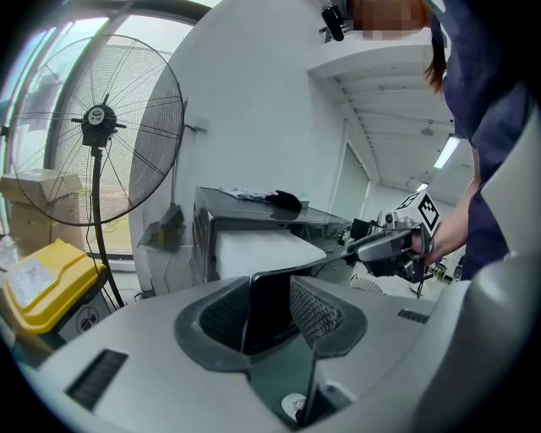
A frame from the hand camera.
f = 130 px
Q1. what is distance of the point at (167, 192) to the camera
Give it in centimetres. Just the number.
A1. 66.1

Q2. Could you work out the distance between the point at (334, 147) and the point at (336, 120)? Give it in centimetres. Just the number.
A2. 48.1

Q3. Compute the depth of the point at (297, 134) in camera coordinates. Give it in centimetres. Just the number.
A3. 123.1

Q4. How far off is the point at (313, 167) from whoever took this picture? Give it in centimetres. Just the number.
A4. 155.5

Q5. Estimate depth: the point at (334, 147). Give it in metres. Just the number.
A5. 1.799

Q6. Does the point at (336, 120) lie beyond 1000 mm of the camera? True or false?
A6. True

